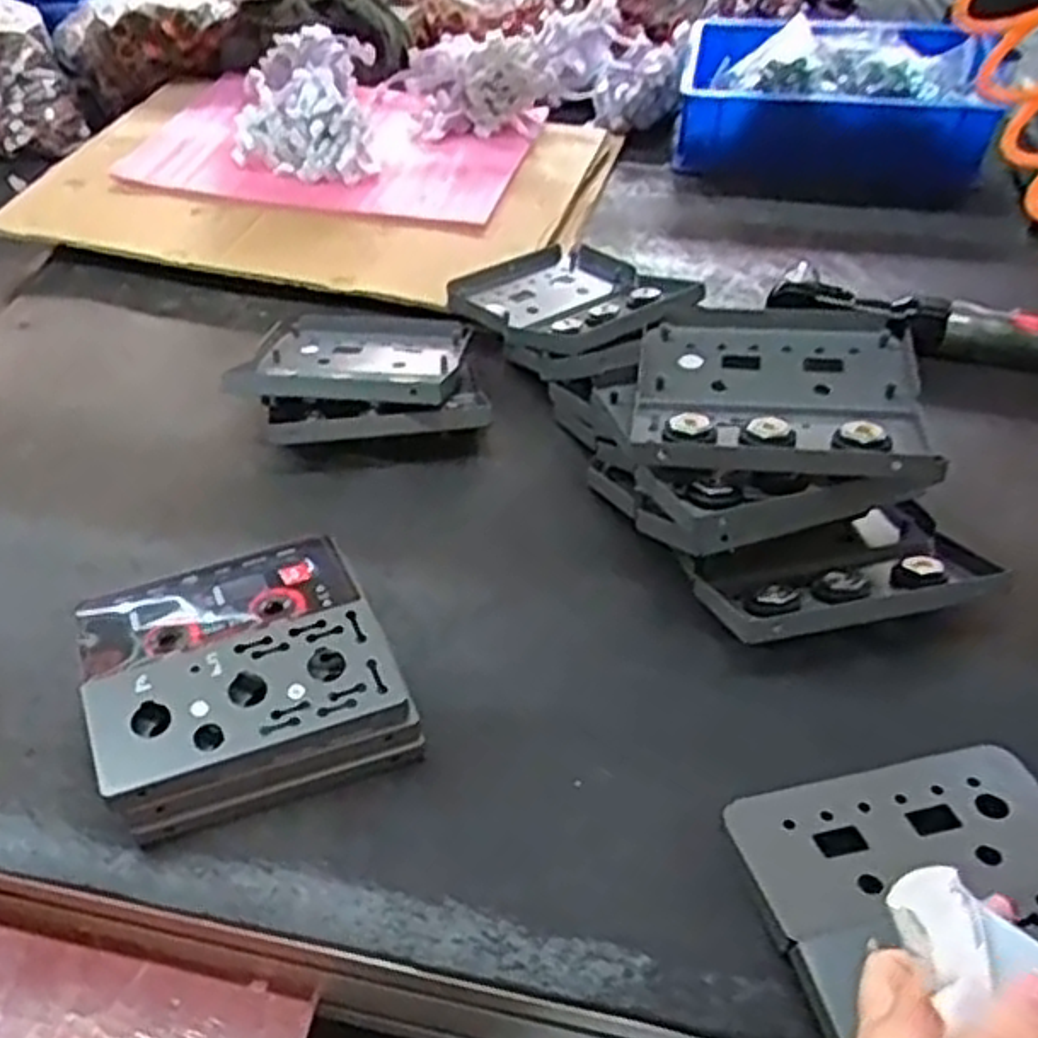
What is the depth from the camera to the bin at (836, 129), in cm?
110.0
